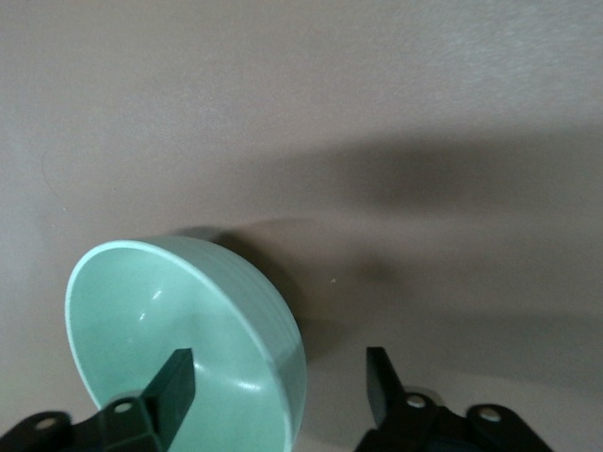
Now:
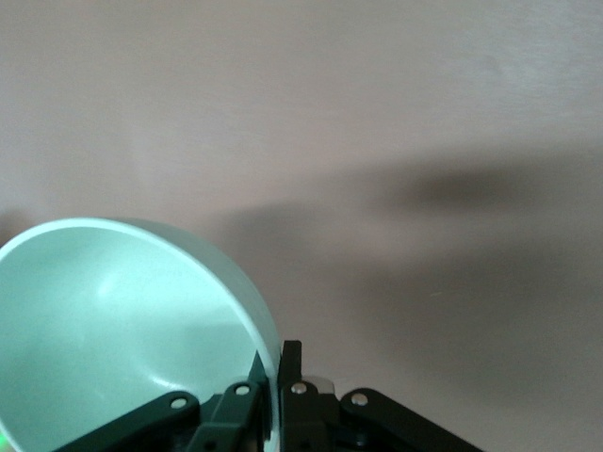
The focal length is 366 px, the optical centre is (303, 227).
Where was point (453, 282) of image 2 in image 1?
[350, 266]
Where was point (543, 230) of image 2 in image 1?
[448, 201]
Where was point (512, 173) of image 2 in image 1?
[412, 129]
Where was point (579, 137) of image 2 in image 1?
[488, 81]
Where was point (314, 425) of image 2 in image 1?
on the gripper
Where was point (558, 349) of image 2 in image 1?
[465, 347]
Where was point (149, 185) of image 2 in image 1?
[18, 148]
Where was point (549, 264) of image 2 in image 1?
[456, 244]
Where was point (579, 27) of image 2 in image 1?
out of view
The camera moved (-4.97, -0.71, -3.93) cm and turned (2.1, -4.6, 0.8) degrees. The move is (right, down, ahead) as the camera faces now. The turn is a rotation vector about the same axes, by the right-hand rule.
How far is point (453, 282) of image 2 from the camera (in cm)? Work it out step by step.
In image 1: (350, 266)
Lens distortion: small
Without the rotation = (350, 266) rotated by (-2.1, 4.6, -0.8) degrees = (381, 279)
Shift in x = 381 - 453 = -72 px
Pixels from centre = 381 - 303 = 78 px
Depth = (focal length * move right - pixels from centre * move ahead) / shift = (366 * (-4.97) - 78 * (-3.93)) / (-72) = (-1819.02 - (-306.54)) / (-72) = -1512.48 / (-72) = 21.0 cm
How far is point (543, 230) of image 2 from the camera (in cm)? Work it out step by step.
In image 1: (448, 201)
Lens distortion: small
Without the rotation = (448, 201) rotated by (-2.1, 4.6, -0.8) degrees = (483, 211)
Shift in x = 483 - 543 = -60 px
Pixels from centre = 483 - 303 = 180 px
Depth = (focal length * move right - pixels from centre * move ahead) / shift = (366 * (-4.97) - 180 * (-3.93)) / (-60) = (-1819.02 - (-707.4)) / (-60) = -1111.62 / (-60) = 18.5 cm
